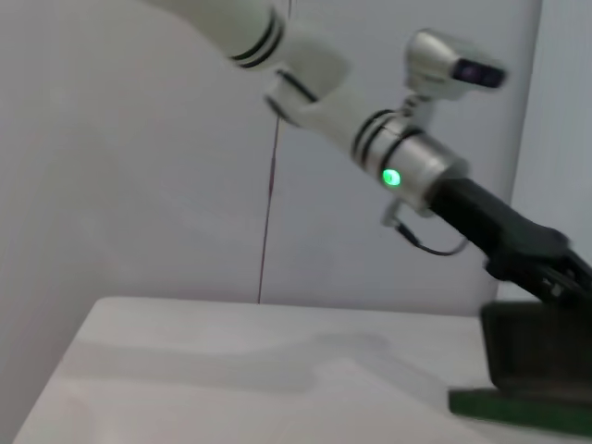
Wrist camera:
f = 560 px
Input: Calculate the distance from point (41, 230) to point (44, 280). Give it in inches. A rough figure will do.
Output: About 3in.
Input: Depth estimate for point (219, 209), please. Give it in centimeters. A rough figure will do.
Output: About 79cm.
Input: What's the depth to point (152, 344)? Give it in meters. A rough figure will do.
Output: About 0.64m.
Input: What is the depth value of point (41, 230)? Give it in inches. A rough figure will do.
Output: About 29in.
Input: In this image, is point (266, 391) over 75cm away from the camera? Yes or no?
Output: No.
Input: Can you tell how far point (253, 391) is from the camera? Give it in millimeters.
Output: About 555mm.
